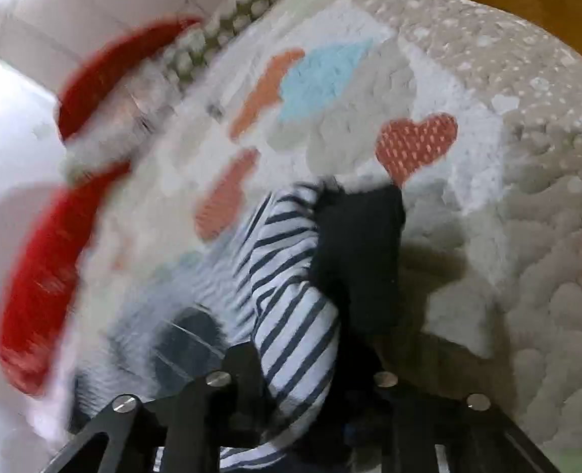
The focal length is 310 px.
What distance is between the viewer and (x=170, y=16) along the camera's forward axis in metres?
1.599

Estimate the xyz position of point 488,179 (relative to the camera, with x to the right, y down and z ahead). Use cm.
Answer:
(7.9, -2.3, 10.6)

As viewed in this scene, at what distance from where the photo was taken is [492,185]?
4.07 inches

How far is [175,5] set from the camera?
154.0cm

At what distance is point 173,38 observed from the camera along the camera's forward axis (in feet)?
2.647

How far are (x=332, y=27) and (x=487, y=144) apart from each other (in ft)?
0.681

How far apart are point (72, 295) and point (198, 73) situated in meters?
0.726

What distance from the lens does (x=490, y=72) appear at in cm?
12.1

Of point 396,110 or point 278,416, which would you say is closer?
point 278,416

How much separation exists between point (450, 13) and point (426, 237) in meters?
0.184

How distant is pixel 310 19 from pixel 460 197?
11.67 inches

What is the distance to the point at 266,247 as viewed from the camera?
0.360 ft

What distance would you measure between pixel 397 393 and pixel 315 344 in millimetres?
26

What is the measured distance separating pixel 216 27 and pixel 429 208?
631 millimetres

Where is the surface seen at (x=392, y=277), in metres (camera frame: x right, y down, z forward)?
(0.030, 0.012, 0.088)

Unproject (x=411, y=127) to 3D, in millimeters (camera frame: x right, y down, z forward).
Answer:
(61, -56, 144)

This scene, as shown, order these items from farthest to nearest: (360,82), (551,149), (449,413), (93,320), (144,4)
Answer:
(144,4), (93,320), (360,82), (551,149), (449,413)

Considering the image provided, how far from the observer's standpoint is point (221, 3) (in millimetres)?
1583

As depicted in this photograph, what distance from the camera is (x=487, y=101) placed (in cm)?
11.7

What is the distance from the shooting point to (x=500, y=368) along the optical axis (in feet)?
0.252

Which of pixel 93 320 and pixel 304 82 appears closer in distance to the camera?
pixel 304 82

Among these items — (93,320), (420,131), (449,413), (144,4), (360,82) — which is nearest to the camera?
(449,413)
